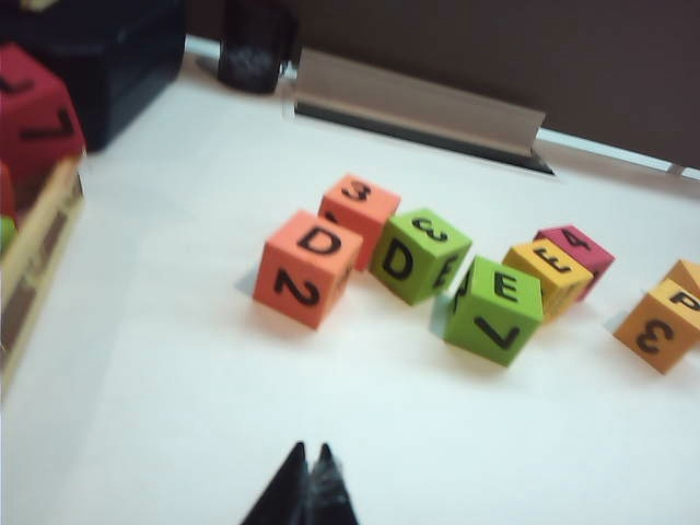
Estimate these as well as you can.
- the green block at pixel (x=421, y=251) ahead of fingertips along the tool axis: 25.3 cm
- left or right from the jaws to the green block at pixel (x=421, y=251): right
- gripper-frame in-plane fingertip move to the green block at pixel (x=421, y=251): right by 5.2 cm, down by 8.6 cm
